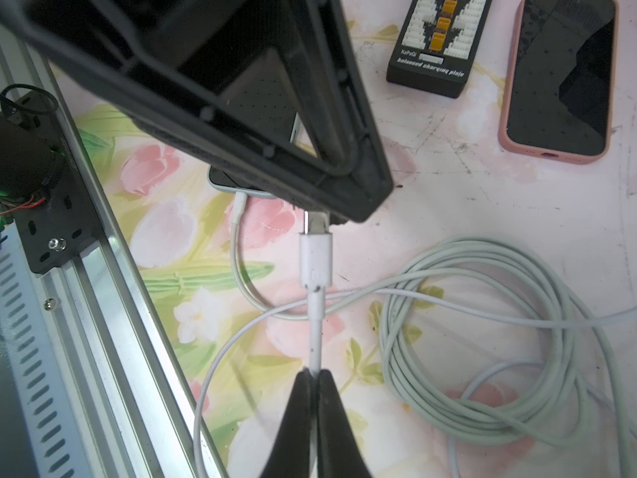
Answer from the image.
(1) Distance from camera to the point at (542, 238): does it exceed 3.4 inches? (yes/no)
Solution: Yes
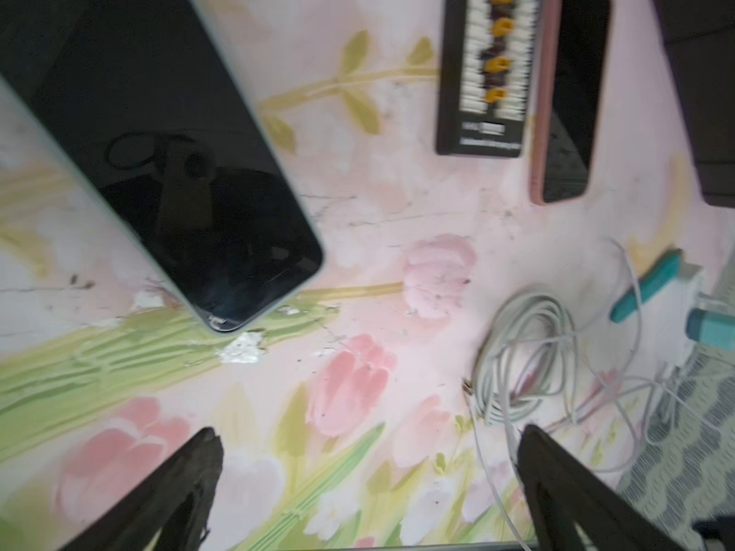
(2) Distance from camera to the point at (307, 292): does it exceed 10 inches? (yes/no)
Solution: No
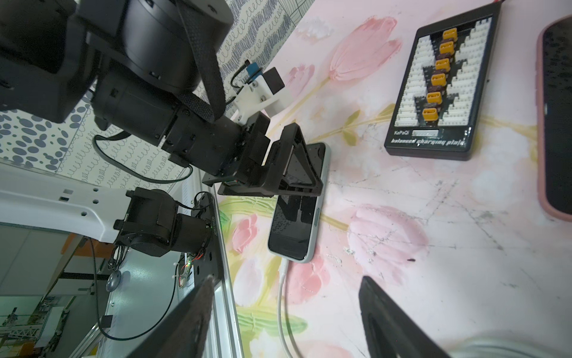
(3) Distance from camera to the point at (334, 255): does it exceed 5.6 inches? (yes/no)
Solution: Yes
